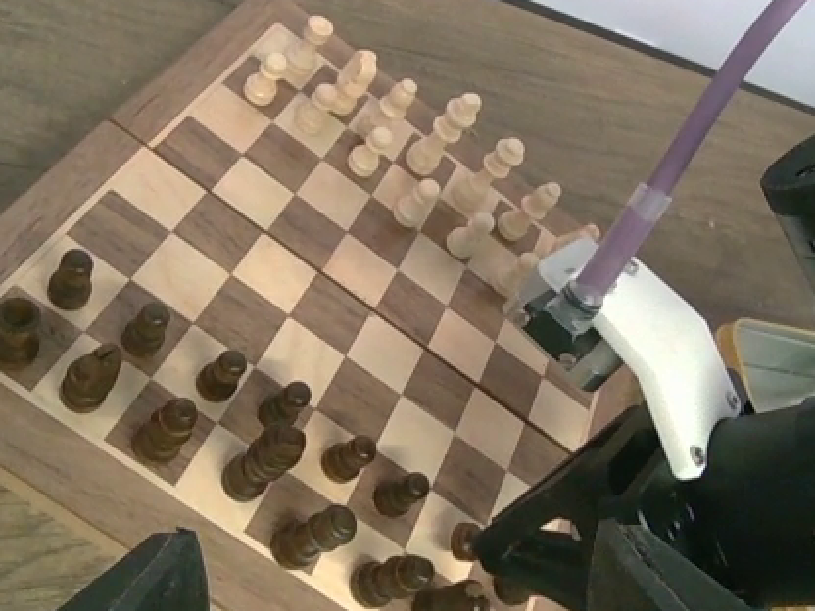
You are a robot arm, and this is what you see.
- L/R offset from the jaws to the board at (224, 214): 3 inches left.
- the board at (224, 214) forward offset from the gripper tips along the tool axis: 10 inches.
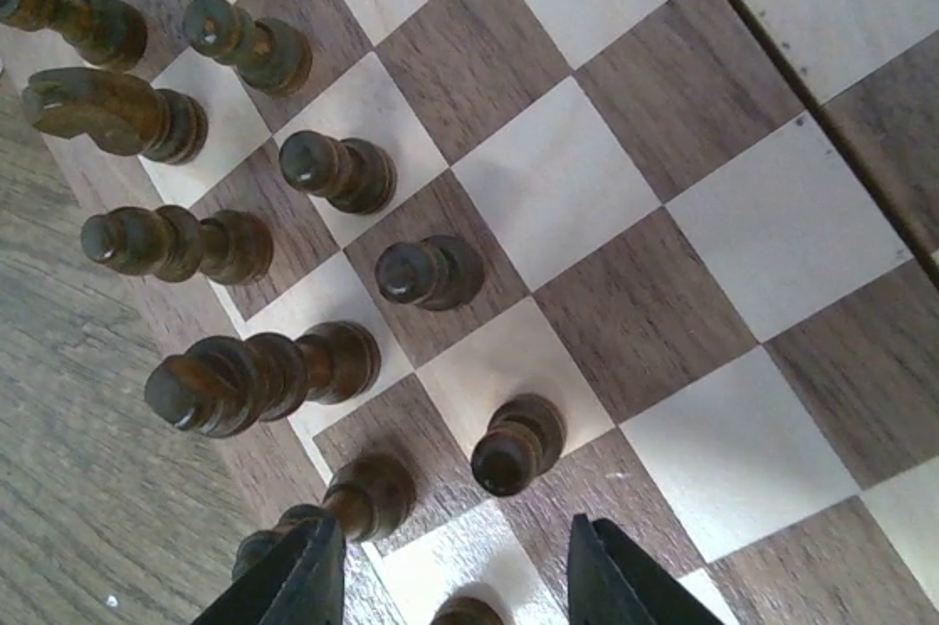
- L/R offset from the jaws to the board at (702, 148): 2 inches right.
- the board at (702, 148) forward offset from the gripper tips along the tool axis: 2 inches.
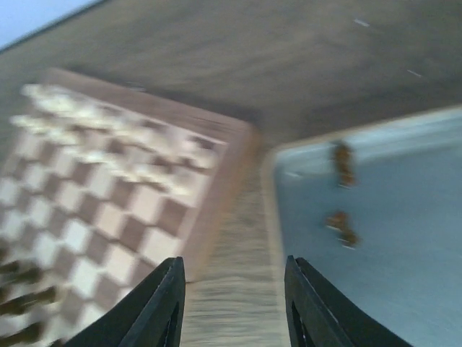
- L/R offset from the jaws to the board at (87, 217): 6 inches left.
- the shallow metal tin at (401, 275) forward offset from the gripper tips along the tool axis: 3 inches.
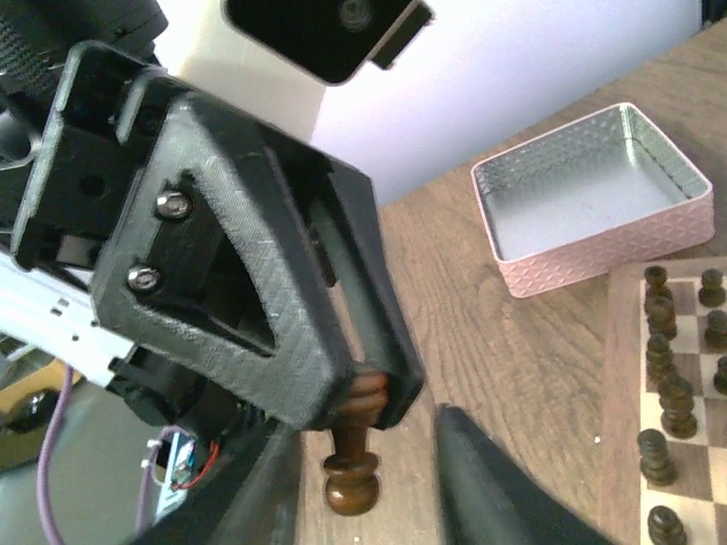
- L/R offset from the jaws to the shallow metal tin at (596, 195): 9 inches right.
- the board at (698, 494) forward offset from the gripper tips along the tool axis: 4 inches.
